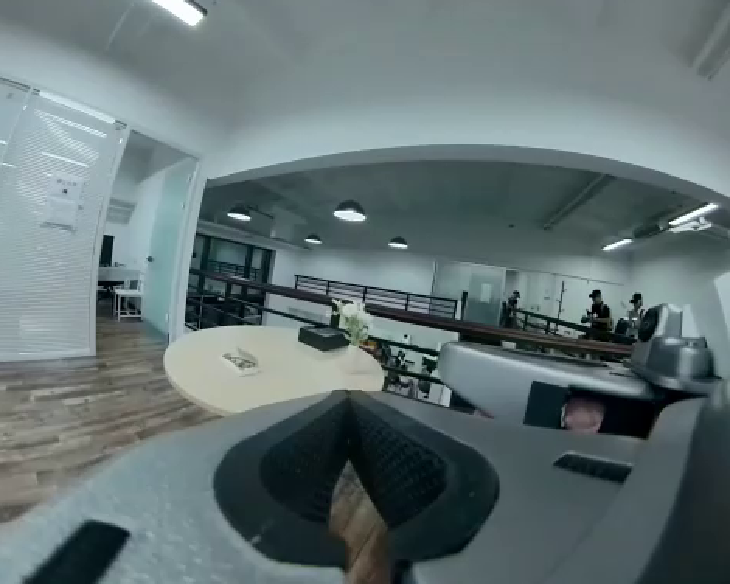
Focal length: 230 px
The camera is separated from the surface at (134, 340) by 206.1 cm.
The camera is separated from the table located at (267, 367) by 88.4 cm.
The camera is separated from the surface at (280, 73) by 196.2 cm.
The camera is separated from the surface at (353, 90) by 162.2 cm.
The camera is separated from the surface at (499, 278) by 671.5 cm.
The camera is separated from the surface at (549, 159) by 121.2 cm.
